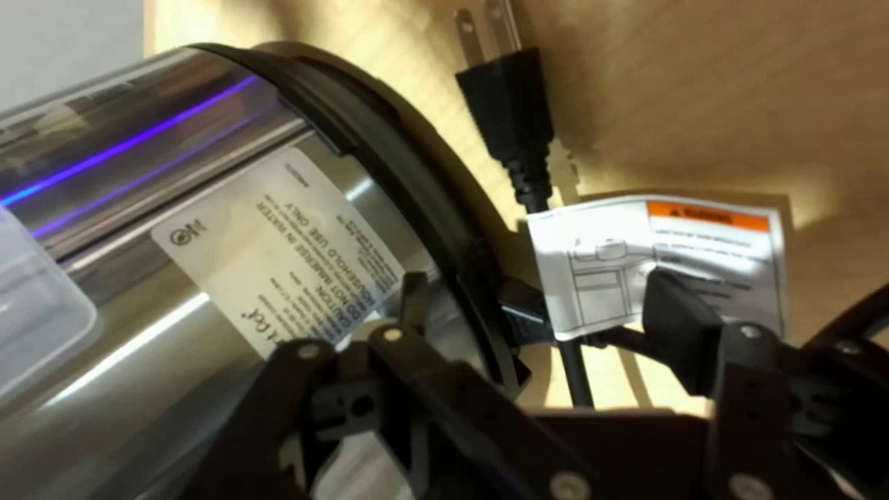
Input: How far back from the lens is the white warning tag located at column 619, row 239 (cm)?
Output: about 16.5 centimeters
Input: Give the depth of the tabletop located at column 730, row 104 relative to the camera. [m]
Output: about 0.137 meters
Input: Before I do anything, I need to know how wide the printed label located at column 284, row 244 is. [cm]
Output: about 6.0 centimeters
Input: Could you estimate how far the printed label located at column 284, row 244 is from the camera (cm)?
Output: about 15.9 centimeters
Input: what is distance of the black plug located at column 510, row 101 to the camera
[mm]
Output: about 159 millimeters
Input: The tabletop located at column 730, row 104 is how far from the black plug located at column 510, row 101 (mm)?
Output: about 61 millimeters
